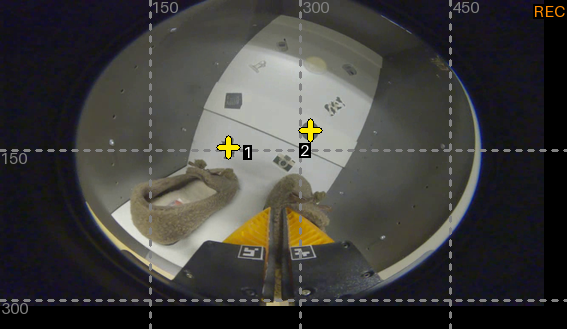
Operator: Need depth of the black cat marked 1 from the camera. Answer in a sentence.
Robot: The depth is 278 mm.
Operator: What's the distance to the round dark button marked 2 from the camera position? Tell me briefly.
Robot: 270 mm, roughly.
